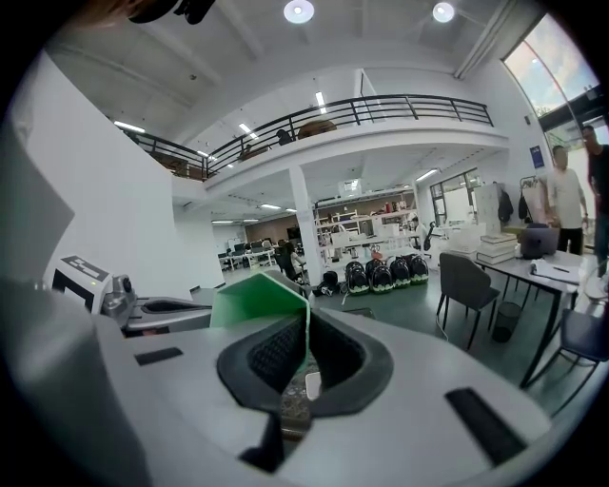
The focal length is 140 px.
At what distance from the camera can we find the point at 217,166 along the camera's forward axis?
3.372 metres

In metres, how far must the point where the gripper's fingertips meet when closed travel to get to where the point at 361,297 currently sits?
2.157

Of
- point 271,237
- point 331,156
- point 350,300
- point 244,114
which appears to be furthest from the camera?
point 271,237

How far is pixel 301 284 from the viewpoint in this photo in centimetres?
309.1

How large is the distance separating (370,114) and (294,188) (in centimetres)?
216.2

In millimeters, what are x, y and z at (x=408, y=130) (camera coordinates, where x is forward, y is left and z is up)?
(1883, -1778, 1931)

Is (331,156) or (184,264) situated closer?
(331,156)

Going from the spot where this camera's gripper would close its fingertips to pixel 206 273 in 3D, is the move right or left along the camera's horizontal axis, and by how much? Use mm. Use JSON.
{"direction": "left", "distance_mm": 3282}

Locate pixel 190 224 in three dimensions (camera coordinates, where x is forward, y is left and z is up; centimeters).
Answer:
(373.8, 369.6, 46.7)

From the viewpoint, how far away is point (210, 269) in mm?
4184

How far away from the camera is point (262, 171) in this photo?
105.31 inches

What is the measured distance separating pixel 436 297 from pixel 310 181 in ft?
13.194

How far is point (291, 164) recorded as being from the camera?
2.513 metres

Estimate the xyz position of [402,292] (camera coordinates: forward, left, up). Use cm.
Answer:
(179.2, -136.1, -77.8)

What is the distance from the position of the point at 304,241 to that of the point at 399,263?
64.13 inches

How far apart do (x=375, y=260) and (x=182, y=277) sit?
4.757m

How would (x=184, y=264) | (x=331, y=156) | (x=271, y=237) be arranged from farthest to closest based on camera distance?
(x=271, y=237) → (x=184, y=264) → (x=331, y=156)

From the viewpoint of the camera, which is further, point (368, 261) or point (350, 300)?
point (368, 261)

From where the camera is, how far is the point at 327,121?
252.8 cm

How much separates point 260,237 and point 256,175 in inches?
198.00

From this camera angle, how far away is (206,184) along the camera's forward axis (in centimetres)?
297.1

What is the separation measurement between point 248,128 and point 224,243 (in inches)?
201.86

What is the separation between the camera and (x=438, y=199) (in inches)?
191.07

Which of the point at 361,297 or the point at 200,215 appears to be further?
the point at 200,215

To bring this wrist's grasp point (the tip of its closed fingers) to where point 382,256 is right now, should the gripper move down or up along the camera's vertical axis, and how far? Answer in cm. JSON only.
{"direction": "down", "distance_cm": 26.6}

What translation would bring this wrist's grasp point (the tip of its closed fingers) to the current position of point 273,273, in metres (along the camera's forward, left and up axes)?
(1.270, 0.343, -0.290)

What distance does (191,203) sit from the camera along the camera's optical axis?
11.369 feet
